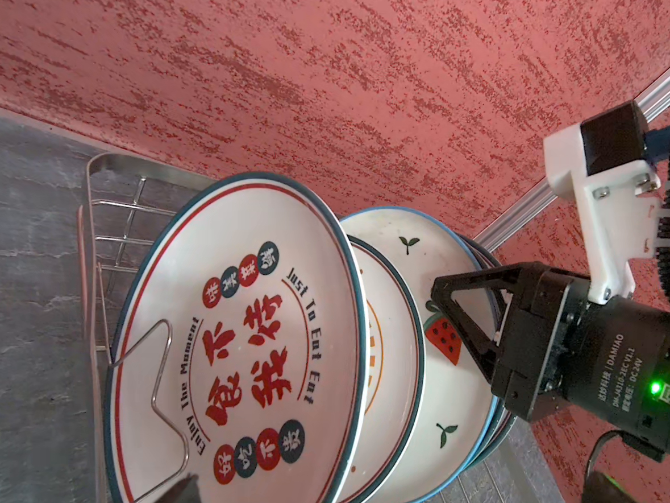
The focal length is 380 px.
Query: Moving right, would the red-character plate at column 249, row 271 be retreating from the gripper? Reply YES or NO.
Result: NO
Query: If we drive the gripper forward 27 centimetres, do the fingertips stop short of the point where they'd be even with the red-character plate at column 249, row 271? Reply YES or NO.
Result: NO
